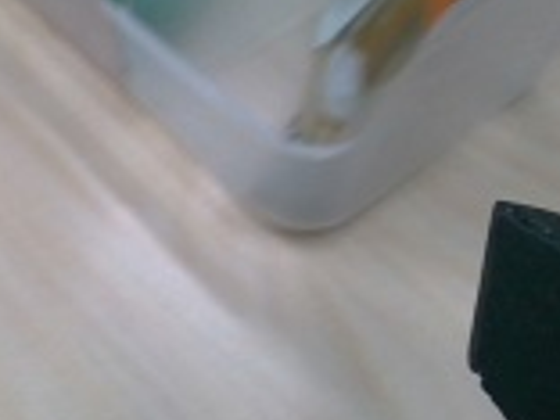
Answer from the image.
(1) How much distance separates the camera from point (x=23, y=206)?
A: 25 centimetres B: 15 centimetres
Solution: A
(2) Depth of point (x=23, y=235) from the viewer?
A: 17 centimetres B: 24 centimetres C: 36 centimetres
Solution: B
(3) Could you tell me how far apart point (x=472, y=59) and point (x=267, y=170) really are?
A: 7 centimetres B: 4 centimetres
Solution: A
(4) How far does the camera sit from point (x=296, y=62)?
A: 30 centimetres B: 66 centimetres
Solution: A
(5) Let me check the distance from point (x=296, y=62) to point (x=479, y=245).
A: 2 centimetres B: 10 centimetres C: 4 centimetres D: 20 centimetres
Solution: B
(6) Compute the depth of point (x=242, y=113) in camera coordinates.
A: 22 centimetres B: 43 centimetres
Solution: A
